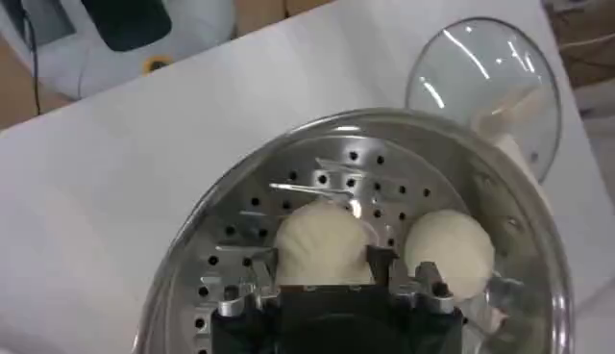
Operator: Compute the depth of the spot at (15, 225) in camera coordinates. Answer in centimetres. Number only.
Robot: 31.8
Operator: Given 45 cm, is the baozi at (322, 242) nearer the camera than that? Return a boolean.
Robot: True
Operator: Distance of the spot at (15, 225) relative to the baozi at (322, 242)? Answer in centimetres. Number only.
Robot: 33.5
